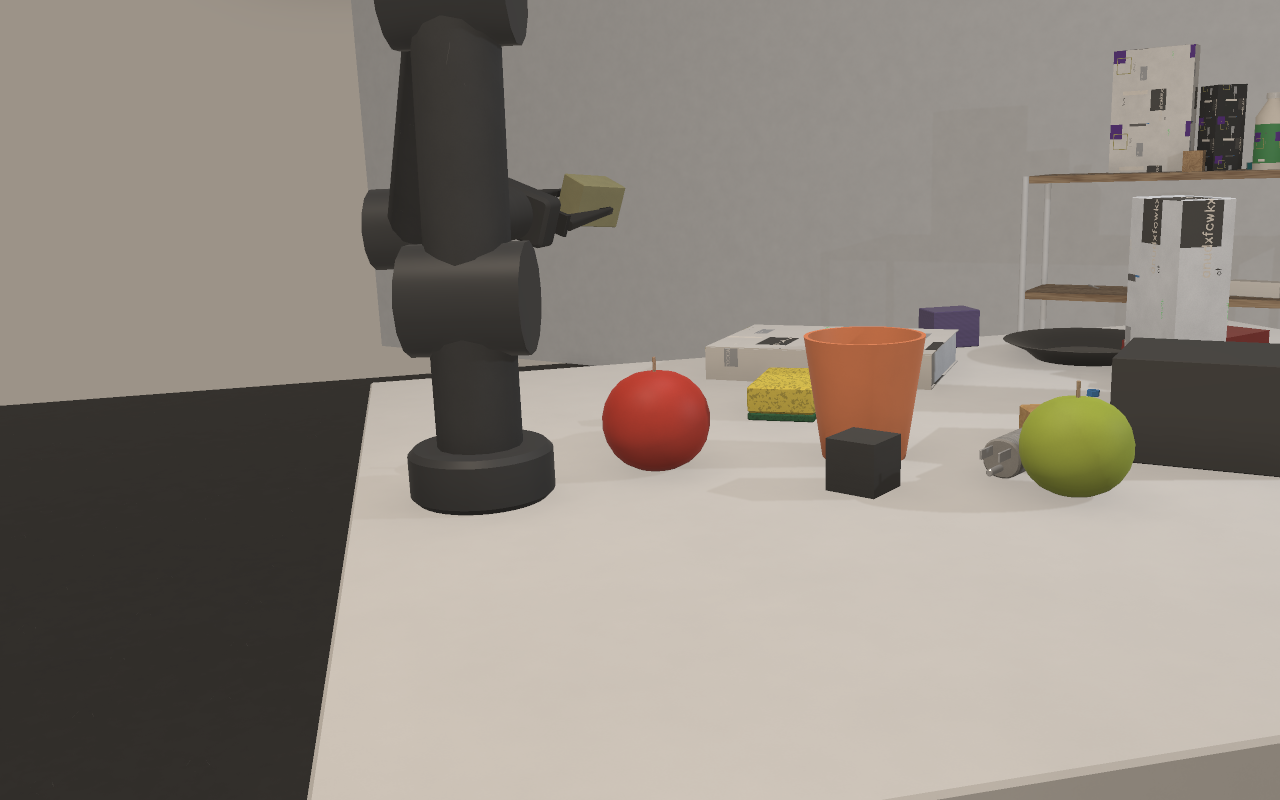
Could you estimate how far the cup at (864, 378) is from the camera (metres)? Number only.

0.740

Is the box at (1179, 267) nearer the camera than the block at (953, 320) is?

Yep.

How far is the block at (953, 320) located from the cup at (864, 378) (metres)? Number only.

0.508

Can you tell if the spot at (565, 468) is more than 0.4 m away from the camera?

Yep.

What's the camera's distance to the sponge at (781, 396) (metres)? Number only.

0.897

